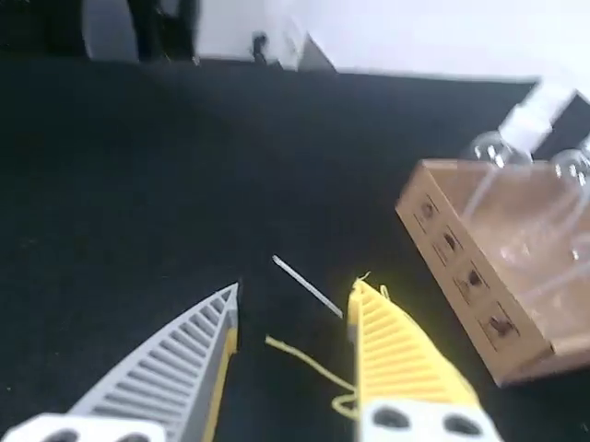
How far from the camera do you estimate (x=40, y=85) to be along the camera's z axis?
0.375m

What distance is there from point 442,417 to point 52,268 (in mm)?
243

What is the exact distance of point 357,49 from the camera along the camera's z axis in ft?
4.230

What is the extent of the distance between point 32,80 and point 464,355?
1.365 feet

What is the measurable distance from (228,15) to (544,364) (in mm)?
2002

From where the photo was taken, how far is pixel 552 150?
19.87 inches

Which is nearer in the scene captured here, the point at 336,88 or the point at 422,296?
the point at 422,296

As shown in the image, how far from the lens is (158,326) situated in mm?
239

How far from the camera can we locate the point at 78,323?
0.758 ft

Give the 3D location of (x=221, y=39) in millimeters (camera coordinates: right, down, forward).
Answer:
(-297, -852, 2008)

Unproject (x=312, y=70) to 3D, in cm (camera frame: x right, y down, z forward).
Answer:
(3.5, -17.9, 51.2)

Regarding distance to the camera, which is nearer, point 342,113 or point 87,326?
point 87,326

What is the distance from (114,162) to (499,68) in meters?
0.782

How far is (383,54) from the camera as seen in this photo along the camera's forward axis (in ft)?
3.842

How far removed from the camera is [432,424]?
7.3 cm

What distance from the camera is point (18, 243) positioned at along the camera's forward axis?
0.846ft

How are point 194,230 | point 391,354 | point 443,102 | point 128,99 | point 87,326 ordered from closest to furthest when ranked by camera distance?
point 391,354 < point 87,326 < point 194,230 < point 128,99 < point 443,102
